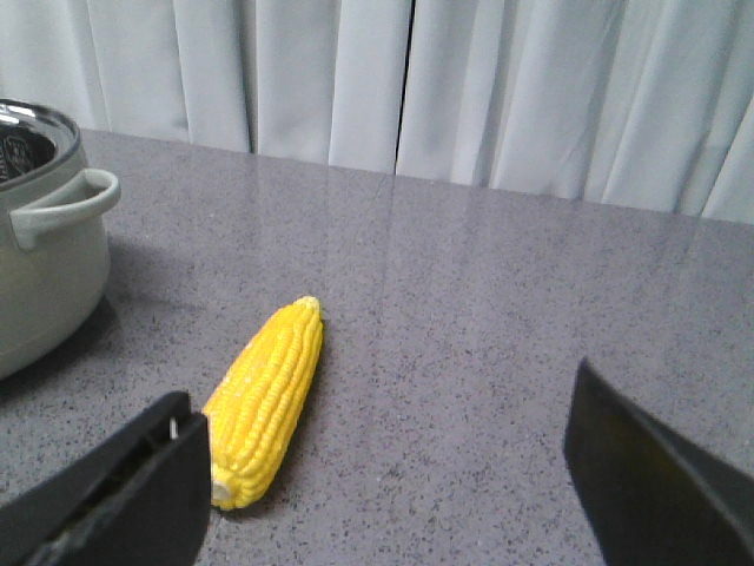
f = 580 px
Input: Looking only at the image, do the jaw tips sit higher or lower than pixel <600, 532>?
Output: higher
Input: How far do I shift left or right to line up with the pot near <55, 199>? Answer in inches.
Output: left 7.5 in
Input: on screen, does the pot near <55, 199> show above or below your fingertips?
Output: above
